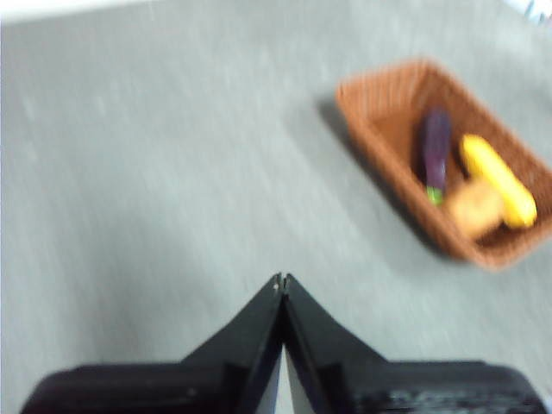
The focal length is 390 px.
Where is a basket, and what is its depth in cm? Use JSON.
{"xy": [384, 103], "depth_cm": 57.2}
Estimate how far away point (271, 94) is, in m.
0.590
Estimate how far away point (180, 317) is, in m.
0.386
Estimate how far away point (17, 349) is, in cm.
34.9
